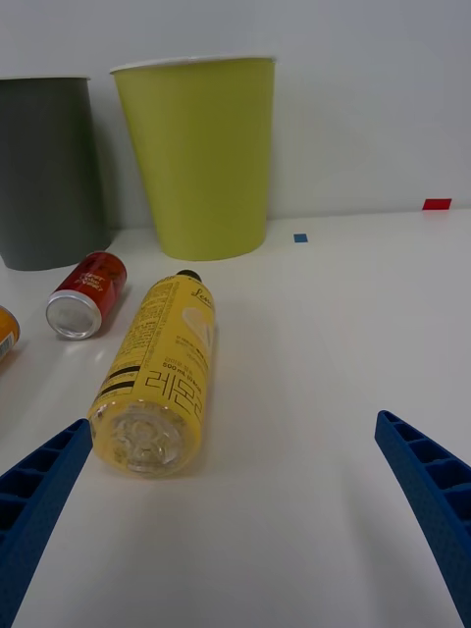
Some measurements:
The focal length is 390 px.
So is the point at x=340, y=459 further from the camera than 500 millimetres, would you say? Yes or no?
No
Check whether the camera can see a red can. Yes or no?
Yes
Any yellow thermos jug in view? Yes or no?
No
